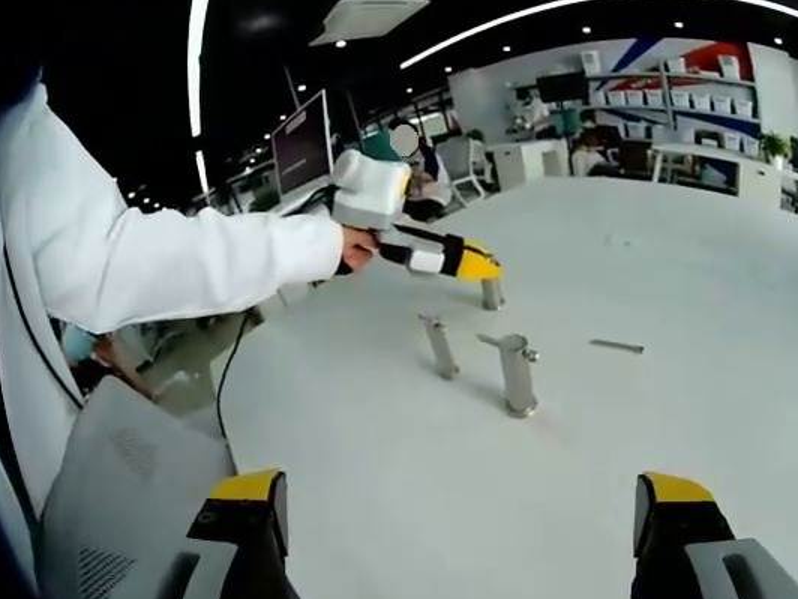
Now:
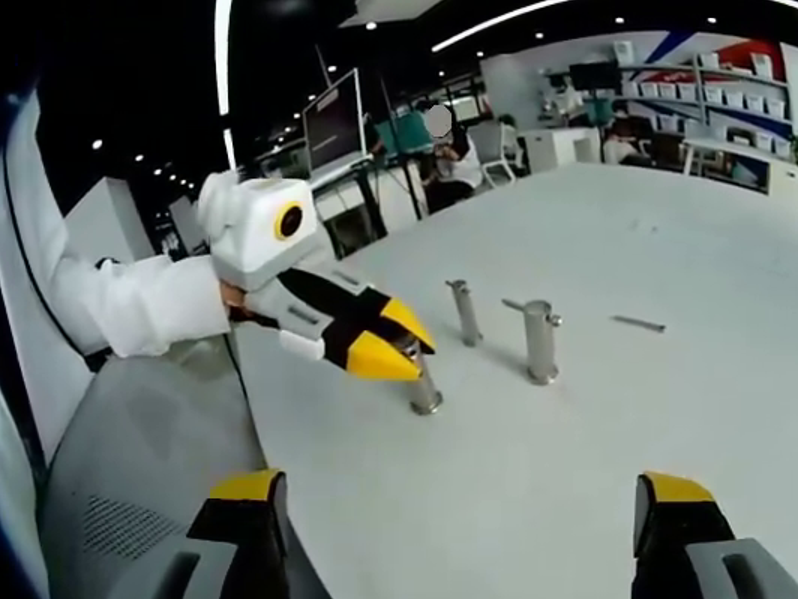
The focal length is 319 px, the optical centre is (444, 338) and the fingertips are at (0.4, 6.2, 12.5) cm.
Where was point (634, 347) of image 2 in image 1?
[614, 370]
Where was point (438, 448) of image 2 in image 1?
[421, 483]
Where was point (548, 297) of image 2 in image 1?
[523, 331]
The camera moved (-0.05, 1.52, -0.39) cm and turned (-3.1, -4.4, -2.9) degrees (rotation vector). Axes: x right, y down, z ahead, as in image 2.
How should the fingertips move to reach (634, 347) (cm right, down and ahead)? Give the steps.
In image 1: (614, 370)
Lens distortion: too large to triangulate
Estimated depth ~ 23.7 cm
Right of the camera ~ 16.2 cm
Down from the camera ~ 0.8 cm
Offset = (right, down, depth) - fingertips = (16.2, 0.8, 23.7) - (0.4, 6.2, 12.5) = (15.8, -5.4, 11.2) cm
Would the fingertips close on that exact spot? no
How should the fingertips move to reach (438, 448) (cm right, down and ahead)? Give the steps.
In image 1: (421, 483)
Lens distortion: too large to triangulate
Estimated depth ~ 21.4 cm
Right of the camera ~ -0.4 cm
Down from the camera ~ 7.7 cm
Offset = (right, down, depth) - fingertips = (-0.4, 7.7, 21.4) - (0.4, 6.2, 12.5) = (-0.8, 1.5, 8.9) cm
Would the fingertips close on that exact spot? no
